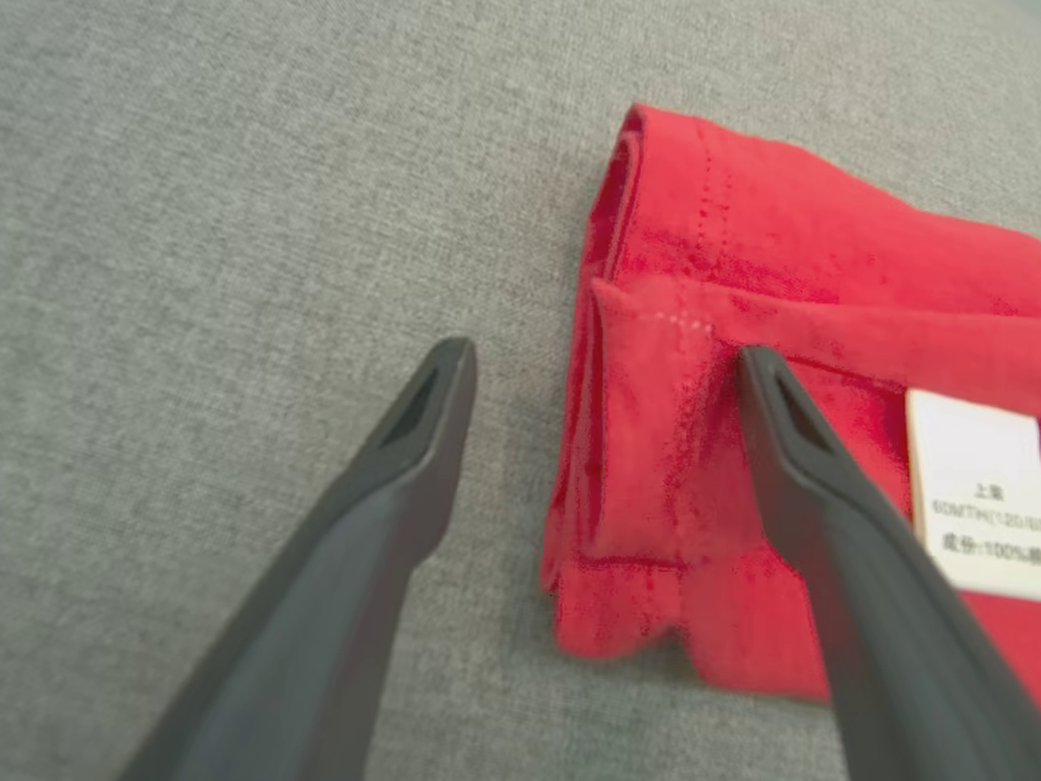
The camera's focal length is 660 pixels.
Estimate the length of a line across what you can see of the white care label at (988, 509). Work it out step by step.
True size ≈ 3.3 cm
Edge pixels: (982, 405), (993, 592)
Apparent size = √((993 - 982)² + (592 - 405)²) = 187 px
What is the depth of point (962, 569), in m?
0.100
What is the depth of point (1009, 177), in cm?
21.6
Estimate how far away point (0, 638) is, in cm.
8.1
